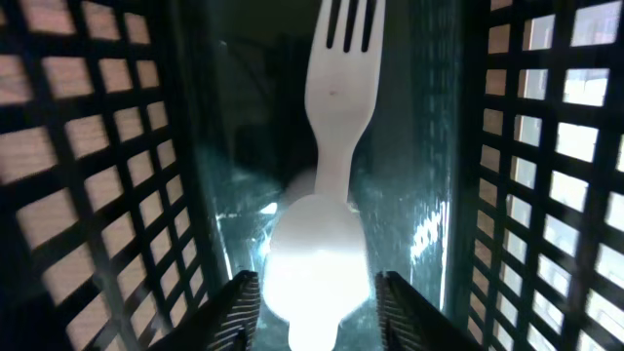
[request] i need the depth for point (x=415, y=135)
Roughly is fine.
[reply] The camera is 12 cm from point (x=415, y=135).
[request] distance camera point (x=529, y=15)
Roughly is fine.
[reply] About 8 cm.
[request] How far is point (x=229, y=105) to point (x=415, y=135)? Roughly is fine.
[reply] It comes to 7 cm.
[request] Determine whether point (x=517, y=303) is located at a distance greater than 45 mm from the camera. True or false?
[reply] True
